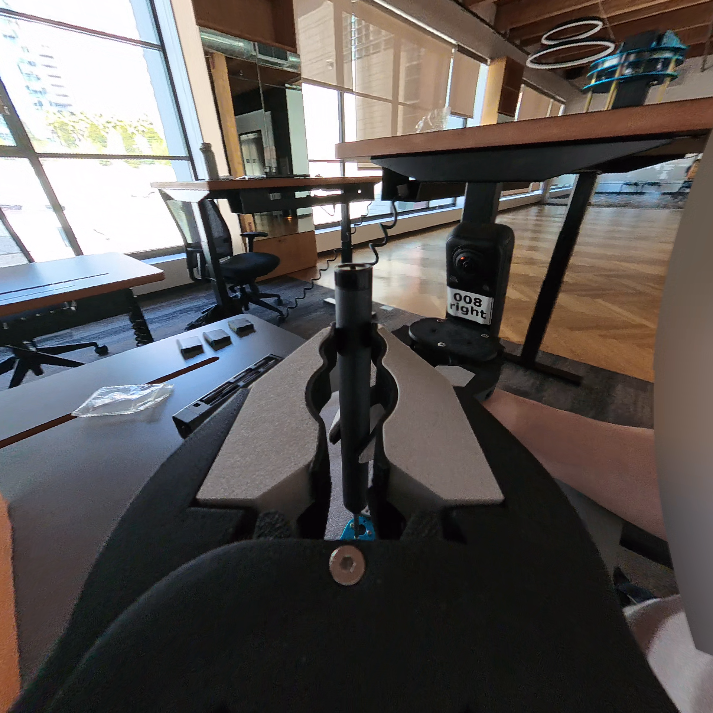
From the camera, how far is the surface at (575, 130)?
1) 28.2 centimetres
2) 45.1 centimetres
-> 2) 45.1 centimetres
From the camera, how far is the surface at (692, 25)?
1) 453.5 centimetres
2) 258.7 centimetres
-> 1) 453.5 centimetres
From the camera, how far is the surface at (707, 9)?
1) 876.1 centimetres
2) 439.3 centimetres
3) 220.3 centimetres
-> 2) 439.3 centimetres
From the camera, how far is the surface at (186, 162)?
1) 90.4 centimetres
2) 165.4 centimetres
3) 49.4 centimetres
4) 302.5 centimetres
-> 4) 302.5 centimetres
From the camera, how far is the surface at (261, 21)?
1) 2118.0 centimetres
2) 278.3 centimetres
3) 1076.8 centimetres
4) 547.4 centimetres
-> 2) 278.3 centimetres
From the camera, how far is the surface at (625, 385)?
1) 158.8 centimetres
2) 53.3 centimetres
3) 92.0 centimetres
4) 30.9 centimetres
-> 1) 158.8 centimetres
